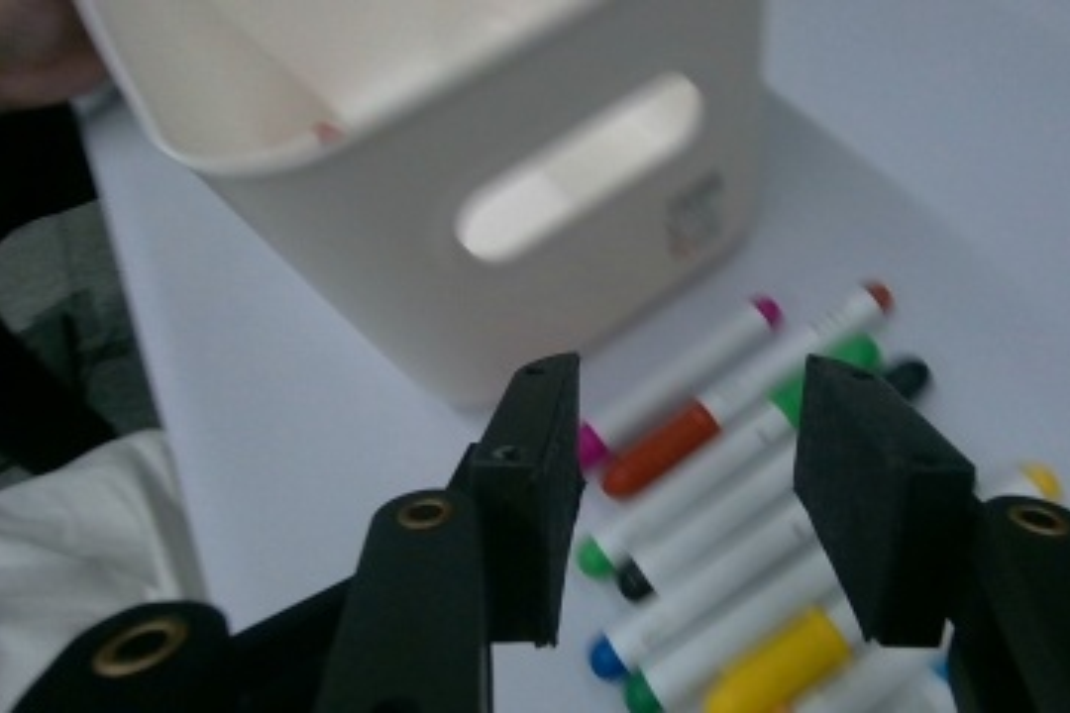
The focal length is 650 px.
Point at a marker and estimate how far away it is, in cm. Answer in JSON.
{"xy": [738, 390], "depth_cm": 24.3}
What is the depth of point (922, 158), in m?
0.300
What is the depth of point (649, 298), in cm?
26.8
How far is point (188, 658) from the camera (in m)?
0.053
